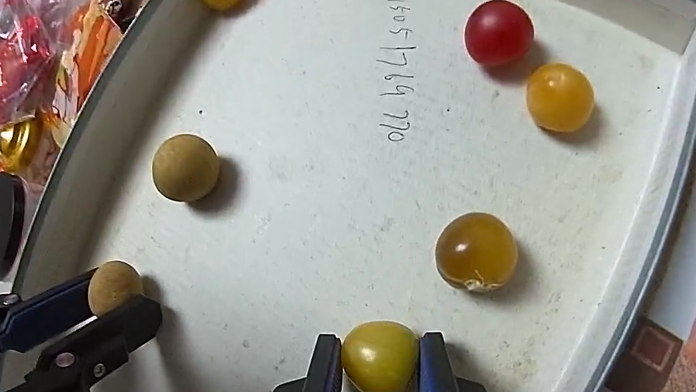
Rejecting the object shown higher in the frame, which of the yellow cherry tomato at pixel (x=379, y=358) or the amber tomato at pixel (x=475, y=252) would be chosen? the yellow cherry tomato
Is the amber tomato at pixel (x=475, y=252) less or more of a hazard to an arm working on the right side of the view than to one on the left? more
